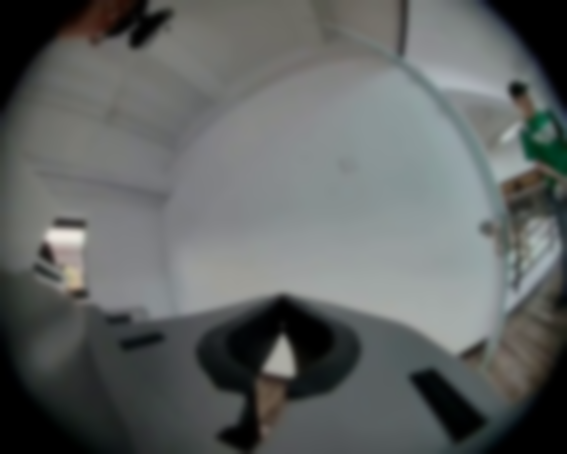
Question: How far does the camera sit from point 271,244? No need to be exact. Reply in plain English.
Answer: 81 centimetres from the camera.

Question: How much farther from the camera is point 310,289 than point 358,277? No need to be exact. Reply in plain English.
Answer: Point 310,289 is 9 centimetres farther back.

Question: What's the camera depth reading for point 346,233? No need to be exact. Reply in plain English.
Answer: The camera is 65 centimetres from point 346,233.

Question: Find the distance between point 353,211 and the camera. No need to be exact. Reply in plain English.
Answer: Estimated at 64 centimetres.

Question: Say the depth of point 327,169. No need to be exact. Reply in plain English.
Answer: Around 70 centimetres.

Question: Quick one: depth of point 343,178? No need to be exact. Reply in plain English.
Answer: 67 centimetres.

